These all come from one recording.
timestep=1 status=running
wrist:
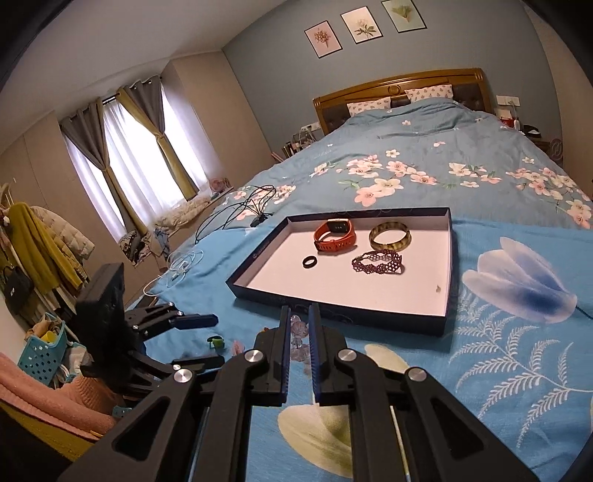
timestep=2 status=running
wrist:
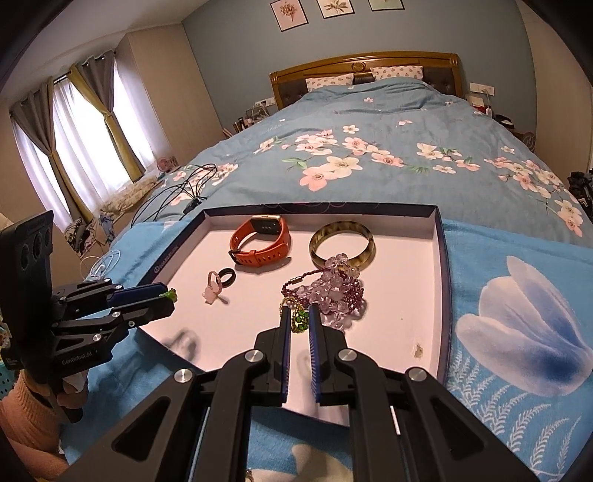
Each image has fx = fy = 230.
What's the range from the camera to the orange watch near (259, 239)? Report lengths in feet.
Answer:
0.9 feet.
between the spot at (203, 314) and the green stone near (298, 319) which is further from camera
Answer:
The spot at (203, 314).
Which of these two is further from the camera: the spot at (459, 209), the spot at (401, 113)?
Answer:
The spot at (401, 113).
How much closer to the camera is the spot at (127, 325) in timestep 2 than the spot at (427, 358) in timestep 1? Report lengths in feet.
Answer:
0.1 feet.
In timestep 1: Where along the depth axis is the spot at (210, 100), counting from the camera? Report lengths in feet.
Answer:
6.9 feet.
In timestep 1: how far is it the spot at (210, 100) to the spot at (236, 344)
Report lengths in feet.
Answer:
9.4 feet.
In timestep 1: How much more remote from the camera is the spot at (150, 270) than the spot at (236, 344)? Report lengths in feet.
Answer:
5.2 feet.
